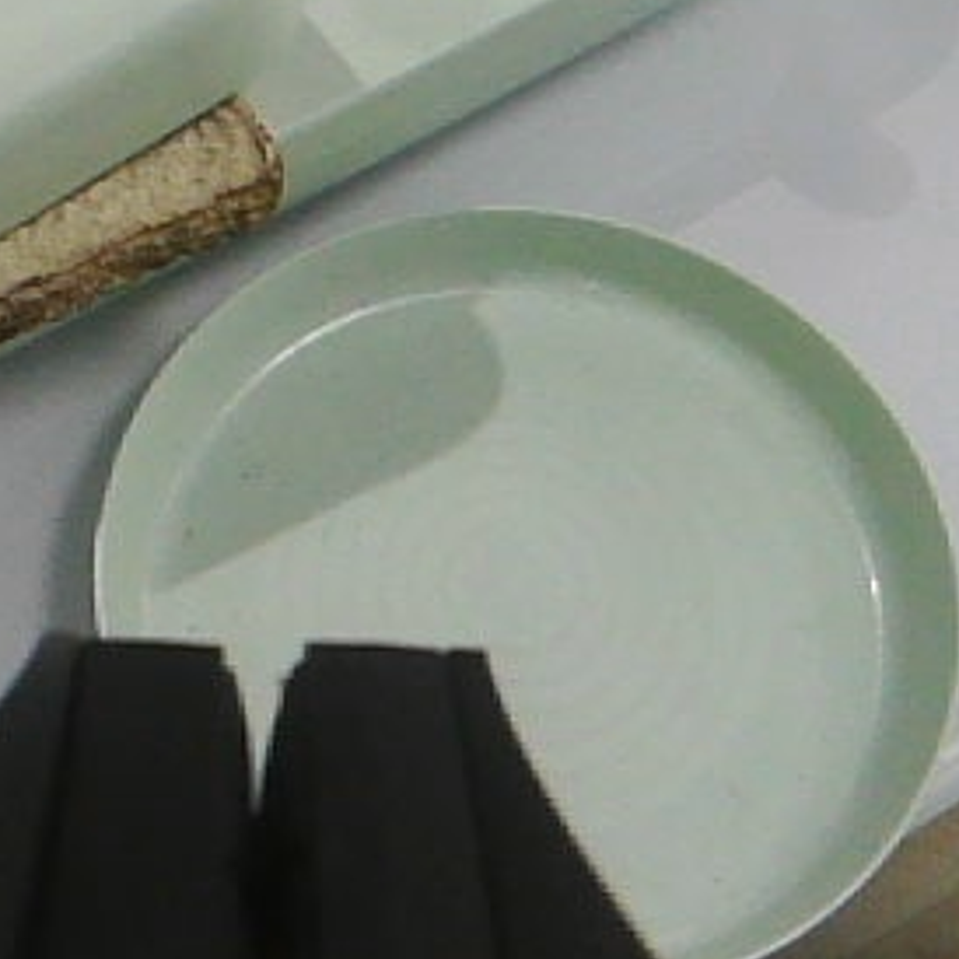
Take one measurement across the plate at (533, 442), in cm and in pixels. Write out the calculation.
Actual size: about 18.2 cm
Edges: (197, 331), (933, 758)
Apparent size = sqrt((933 - 197)^2 + (758 - 331)^2) = 851 px
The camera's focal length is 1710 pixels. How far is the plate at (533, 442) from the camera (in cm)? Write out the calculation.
Distance from the camera = focal length * actual size / apparent size = 1710 * 18.2 / 851 = 36.6 cm
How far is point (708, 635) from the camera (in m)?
0.38
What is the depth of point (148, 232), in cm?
35.3
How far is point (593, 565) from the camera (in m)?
0.39
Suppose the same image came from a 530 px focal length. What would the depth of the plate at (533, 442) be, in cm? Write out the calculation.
Distance from the camera = focal length * actual size / apparent size = 530 * 18.2 / 851 = 11.3 cm
